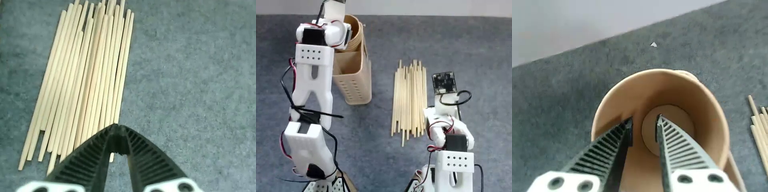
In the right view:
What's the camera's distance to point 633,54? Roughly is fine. Approx. 13 inches
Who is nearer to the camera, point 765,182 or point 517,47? Point 765,182
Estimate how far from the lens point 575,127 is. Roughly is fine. Approx. 12 inches
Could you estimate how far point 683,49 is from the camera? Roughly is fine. Approx. 12 inches
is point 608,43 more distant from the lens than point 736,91 Yep
